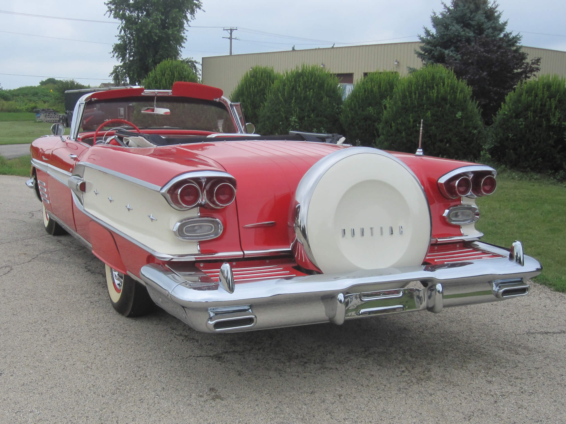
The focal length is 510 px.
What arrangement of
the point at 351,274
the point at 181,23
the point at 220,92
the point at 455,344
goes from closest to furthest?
the point at 351,274 < the point at 455,344 < the point at 220,92 < the point at 181,23

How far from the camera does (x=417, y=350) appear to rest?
9.46 feet

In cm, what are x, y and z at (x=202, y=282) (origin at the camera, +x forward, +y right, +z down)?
(220, -35, 30)

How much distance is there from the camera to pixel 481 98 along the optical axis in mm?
15555

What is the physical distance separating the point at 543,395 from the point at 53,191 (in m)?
3.94

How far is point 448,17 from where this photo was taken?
17.9 meters

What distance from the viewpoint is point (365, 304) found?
7.37ft

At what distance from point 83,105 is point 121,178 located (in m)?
1.97

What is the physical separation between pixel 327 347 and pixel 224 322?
99 centimetres

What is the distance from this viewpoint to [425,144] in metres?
10.1

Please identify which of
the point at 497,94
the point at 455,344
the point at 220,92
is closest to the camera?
the point at 455,344

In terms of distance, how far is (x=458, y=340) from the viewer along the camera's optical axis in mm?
3020

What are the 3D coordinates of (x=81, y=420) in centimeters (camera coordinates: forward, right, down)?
(213, -84, 87)

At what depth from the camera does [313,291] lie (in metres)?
2.13

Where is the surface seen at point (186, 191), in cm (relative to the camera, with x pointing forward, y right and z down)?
(231, -43, -9)

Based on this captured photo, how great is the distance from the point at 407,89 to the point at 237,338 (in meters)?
8.40

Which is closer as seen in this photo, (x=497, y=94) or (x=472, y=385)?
(x=472, y=385)

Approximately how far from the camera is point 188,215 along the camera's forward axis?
2.35m

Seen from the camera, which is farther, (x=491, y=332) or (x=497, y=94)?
(x=497, y=94)

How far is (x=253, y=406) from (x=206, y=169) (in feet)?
3.52

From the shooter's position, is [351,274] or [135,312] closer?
[351,274]

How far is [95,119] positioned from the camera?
441 cm

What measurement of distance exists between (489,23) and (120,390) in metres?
18.4
